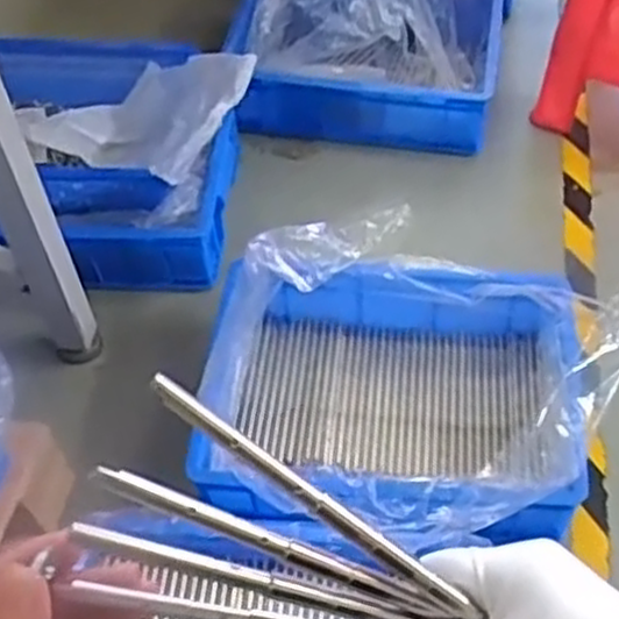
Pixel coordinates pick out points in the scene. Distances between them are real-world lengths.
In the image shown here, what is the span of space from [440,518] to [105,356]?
526 mm

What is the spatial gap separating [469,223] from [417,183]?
0.124m

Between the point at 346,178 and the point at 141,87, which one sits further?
the point at 346,178

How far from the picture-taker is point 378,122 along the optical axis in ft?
4.468

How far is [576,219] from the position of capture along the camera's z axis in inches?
50.49

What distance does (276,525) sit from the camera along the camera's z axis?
0.860 meters

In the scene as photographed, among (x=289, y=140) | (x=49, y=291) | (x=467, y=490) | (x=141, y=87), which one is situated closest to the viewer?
(x=467, y=490)

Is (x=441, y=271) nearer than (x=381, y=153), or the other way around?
(x=441, y=271)

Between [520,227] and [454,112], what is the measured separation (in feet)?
0.658

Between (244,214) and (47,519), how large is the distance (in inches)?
24.80

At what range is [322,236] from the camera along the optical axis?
1.041 metres

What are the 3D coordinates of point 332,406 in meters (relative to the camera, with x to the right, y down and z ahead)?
(0.027, 0.115, 1.025)

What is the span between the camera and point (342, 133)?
4.517ft

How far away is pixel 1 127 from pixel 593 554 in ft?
2.468

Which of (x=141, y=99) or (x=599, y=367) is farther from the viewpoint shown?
(x=141, y=99)

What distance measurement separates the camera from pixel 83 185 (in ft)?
3.892

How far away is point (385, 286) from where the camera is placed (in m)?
1.066

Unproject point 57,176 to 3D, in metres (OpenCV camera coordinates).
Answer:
(-0.330, -0.174, 1.204)

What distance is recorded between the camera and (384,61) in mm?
1425

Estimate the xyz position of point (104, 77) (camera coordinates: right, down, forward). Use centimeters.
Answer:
(-28.7, -32.5, 129.0)

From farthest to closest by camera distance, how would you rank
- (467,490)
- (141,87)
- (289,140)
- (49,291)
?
(289,140), (141,87), (49,291), (467,490)

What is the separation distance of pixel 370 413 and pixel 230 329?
0.198 metres

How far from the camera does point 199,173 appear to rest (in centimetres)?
119.5
